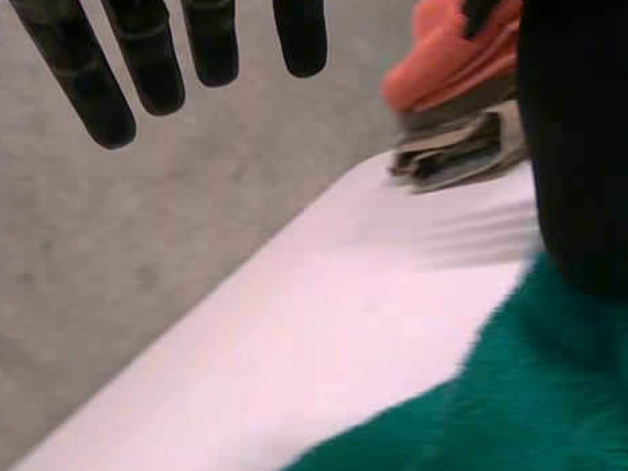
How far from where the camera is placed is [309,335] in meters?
0.423

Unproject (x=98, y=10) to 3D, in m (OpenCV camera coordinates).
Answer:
(-0.277, -0.290, 0.670)

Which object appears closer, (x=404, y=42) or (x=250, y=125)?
(x=250, y=125)

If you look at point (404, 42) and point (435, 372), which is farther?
point (404, 42)

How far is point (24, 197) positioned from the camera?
0.583 m

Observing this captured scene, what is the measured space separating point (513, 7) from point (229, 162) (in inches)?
17.33

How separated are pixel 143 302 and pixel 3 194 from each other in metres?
0.200

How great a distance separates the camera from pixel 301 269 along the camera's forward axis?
58.3 centimetres

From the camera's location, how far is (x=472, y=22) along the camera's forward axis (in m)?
0.273

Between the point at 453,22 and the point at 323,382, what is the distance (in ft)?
1.232

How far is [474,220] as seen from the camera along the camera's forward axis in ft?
1.471

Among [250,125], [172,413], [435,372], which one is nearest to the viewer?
[435,372]

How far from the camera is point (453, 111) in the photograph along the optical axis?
0.566 m

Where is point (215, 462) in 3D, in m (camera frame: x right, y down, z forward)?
(-0.062, 0.143, 0.331)

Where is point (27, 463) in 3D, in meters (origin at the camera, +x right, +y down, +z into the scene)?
(-0.289, 0.230, 0.524)

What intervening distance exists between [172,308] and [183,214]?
0.127 metres

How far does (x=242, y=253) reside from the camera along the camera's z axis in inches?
29.94

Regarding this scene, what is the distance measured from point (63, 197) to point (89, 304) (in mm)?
130

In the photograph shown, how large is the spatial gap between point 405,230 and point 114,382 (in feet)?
1.212

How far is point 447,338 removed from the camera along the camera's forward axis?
318 mm

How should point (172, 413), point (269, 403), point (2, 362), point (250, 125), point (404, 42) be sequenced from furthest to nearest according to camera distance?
point (404, 42) > point (250, 125) > point (2, 362) > point (172, 413) > point (269, 403)

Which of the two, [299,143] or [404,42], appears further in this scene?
[404,42]

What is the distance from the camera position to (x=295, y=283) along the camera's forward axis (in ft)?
1.812
